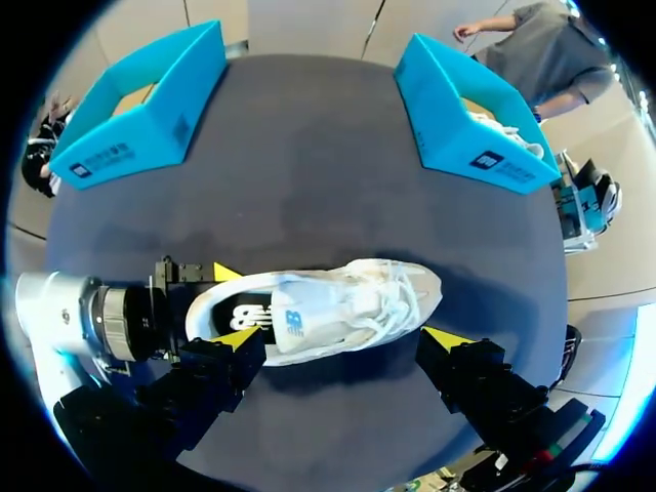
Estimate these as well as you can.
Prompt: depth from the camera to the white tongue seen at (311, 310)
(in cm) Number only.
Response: 17.4

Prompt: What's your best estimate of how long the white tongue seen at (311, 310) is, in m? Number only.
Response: 0.095

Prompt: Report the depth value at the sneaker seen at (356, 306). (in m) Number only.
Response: 0.184

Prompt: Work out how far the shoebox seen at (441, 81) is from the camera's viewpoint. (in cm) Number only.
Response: 23.8

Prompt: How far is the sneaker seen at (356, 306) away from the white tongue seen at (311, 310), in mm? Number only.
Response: 39

